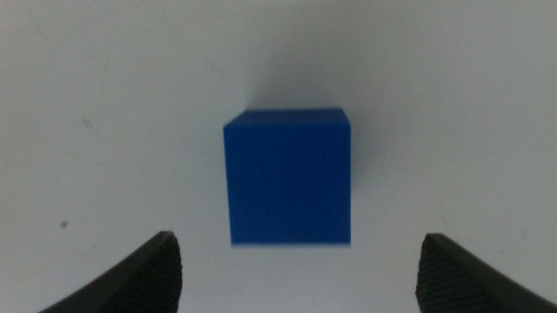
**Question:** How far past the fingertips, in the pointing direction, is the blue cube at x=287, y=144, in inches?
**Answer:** 1.6

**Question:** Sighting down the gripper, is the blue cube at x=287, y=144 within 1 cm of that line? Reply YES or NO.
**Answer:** NO

